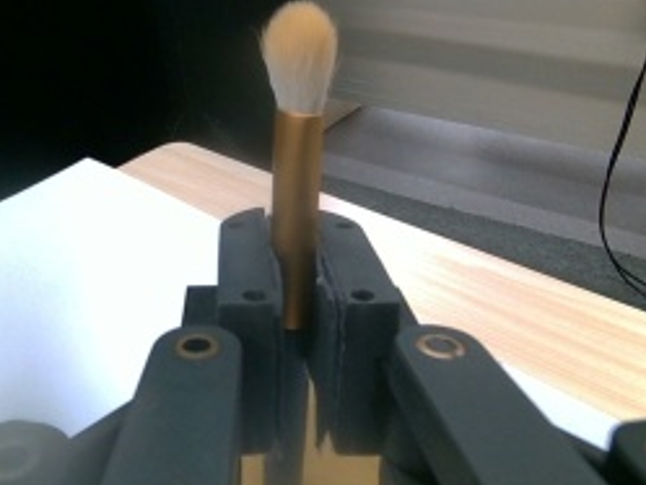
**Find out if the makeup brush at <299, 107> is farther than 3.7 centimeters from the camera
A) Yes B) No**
A

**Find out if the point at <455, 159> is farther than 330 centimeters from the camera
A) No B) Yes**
A

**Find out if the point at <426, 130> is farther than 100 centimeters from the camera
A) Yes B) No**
A

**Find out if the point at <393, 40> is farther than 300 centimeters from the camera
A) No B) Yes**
A

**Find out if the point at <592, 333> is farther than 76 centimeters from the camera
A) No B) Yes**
A

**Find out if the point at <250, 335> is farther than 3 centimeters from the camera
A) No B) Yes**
B

